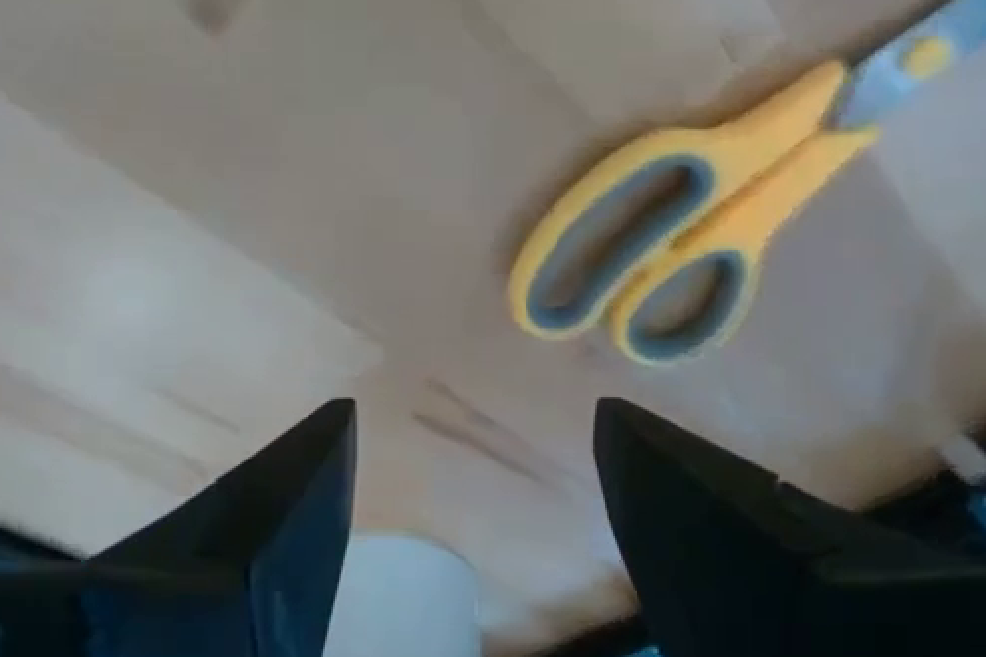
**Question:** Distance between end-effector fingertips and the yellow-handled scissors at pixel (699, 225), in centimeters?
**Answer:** 10.0

